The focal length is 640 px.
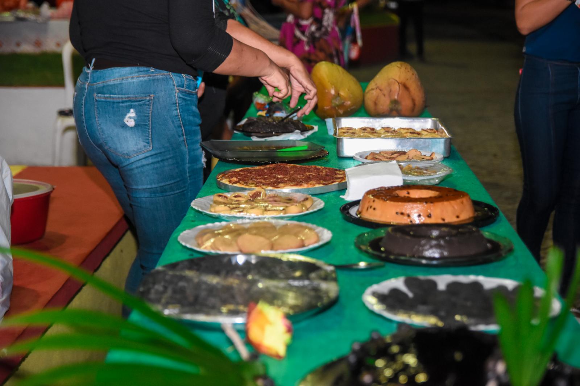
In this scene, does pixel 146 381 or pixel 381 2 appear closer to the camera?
pixel 146 381

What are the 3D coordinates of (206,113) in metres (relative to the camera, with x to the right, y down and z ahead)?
(-0.29, -0.28, 2.24)

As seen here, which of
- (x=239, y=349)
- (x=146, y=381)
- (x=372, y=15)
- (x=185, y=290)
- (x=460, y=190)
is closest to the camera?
(x=146, y=381)

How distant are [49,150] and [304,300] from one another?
431 centimetres

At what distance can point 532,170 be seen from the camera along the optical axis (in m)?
2.08

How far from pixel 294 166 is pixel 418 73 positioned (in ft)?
26.2

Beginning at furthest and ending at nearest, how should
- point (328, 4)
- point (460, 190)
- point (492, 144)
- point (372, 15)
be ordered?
point (372, 15) > point (492, 144) > point (328, 4) > point (460, 190)

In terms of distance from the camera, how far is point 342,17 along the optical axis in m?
3.51

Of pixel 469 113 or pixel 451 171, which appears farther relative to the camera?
pixel 469 113

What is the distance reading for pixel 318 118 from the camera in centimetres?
253

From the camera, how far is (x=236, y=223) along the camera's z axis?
1.18m

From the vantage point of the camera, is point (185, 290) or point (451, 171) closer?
point (185, 290)

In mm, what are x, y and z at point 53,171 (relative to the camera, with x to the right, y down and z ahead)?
(-1213, -112, 3262)

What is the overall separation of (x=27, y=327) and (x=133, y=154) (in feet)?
1.65

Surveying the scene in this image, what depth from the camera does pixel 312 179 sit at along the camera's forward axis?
1.55 meters

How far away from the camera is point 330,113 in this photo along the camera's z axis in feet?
7.86

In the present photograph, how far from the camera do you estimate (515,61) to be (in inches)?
407

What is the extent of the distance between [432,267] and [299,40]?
2350 mm

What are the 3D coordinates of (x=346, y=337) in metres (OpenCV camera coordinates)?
(0.07, 0.19, 0.82)

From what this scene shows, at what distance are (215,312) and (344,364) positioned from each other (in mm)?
196

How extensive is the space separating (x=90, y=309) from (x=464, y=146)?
3.91 m

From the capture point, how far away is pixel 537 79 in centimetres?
201

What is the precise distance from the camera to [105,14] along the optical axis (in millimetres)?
1579
